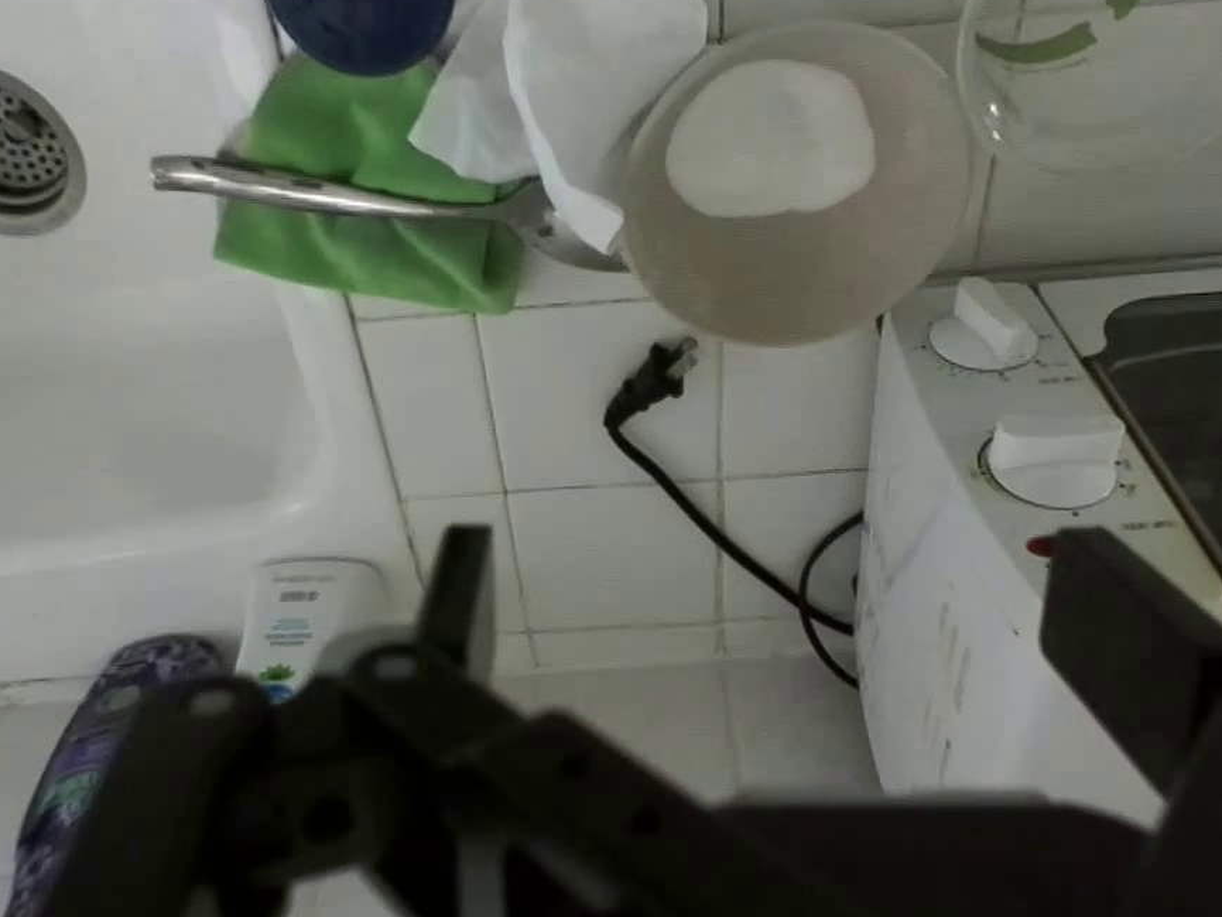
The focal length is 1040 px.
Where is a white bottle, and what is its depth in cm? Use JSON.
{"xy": [314, 596], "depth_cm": 55.1}
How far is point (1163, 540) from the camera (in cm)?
32.0
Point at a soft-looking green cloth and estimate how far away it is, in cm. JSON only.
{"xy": [327, 130], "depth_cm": 41.2}
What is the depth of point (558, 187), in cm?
36.1
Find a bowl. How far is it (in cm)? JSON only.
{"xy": [779, 279], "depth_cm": 42.2}
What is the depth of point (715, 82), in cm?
38.3
